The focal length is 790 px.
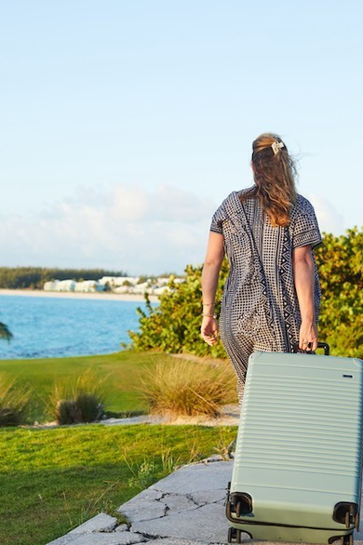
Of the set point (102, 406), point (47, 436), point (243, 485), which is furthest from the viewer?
point (102, 406)

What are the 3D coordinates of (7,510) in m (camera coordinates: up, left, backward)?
(-1.58, 1.15, -5.17)

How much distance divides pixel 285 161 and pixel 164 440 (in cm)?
388

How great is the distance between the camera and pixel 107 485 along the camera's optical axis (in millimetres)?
5689

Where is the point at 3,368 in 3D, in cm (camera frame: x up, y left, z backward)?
(-198, 367, -1612)

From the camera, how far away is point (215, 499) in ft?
15.4

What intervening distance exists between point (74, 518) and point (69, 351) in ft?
161

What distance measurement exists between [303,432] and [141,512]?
3.98 ft

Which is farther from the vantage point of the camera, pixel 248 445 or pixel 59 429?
pixel 59 429

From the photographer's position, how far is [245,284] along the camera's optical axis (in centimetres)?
427

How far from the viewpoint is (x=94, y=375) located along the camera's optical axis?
1387 cm

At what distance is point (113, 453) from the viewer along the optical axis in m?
6.96

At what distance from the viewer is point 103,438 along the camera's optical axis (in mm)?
7693

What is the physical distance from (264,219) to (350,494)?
152 centimetres

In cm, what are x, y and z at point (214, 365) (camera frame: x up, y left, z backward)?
(-158, -56, -1326)

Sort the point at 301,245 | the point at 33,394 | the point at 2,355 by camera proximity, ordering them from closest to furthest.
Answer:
the point at 301,245
the point at 33,394
the point at 2,355

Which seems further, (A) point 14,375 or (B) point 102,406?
(A) point 14,375

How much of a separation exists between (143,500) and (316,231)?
6.24ft

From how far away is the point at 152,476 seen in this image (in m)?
5.65

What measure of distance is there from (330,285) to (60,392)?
7698mm

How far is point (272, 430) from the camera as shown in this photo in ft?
12.2

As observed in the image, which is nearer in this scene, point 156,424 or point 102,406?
point 156,424

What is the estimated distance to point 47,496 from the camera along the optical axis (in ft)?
18.0
